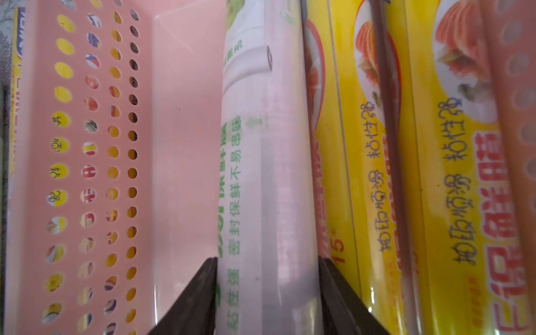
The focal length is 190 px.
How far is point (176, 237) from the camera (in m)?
0.167
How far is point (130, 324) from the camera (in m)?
0.145
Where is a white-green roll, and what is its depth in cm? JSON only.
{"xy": [261, 145], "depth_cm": 8.8}
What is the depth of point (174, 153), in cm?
17.4
